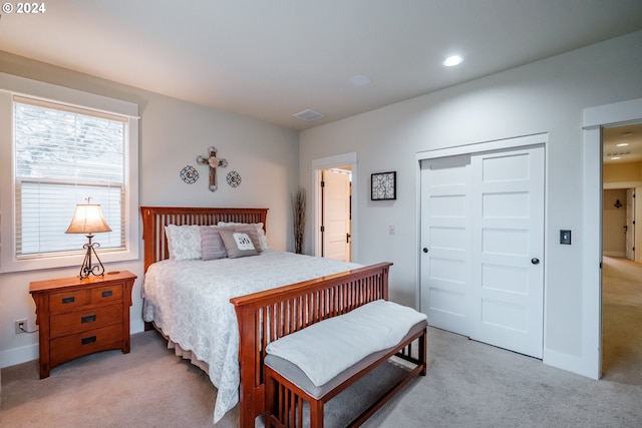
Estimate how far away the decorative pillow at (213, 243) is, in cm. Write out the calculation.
Endpoints: (213, 225), (213, 260)
True size ≈ 37.9 cm
Apparent size = 260 - 225 = 35 px
Focal length ≈ 280 px
Depth = focal length · true size / apparent size = 280 · 37.9 / 35 = 303.2 cm
